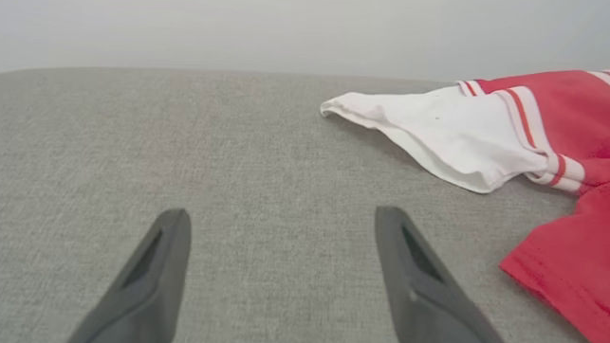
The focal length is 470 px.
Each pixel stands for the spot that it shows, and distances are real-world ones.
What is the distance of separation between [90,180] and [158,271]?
0.205 meters

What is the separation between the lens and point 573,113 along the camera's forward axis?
288 mm

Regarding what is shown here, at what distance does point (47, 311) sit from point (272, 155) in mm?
142

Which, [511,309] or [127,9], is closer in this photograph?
[511,309]

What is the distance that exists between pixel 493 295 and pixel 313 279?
7.7 cm

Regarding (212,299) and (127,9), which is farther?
(127,9)

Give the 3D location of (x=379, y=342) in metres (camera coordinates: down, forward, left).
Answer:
(0.067, 0.186, -0.029)

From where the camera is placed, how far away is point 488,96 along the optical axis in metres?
0.295

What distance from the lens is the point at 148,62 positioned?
55.2 centimetres

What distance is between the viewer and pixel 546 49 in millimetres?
535

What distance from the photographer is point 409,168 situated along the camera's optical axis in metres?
0.273

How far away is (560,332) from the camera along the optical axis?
0.626ft

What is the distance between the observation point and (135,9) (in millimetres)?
513

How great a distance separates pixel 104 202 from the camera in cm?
24.9

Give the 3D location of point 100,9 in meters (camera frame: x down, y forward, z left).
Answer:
(-0.186, 0.515, 0.236)

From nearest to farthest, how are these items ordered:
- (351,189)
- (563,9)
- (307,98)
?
1. (351,189)
2. (307,98)
3. (563,9)

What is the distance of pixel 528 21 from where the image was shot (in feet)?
1.683

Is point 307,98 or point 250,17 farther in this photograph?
point 250,17

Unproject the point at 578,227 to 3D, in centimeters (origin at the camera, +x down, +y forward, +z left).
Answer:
(2.6, 21.9, -12.6)

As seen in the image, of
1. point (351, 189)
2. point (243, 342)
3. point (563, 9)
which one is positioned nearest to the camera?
point (243, 342)

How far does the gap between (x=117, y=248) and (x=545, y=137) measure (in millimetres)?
244

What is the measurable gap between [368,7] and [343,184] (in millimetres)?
310

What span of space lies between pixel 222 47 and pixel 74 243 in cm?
36.1
